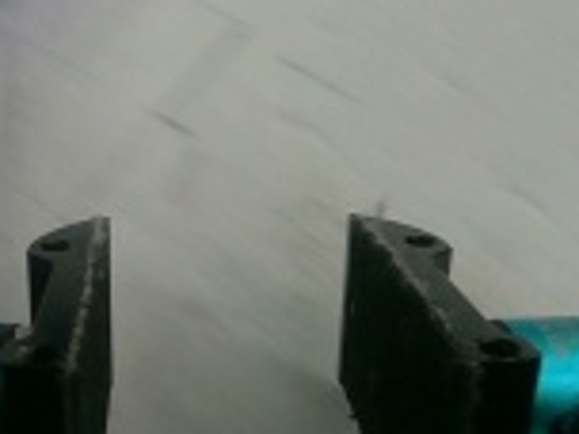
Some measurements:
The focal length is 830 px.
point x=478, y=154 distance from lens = 13 cm
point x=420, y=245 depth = 9 cm
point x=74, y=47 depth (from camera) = 14 cm
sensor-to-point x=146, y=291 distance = 12 cm
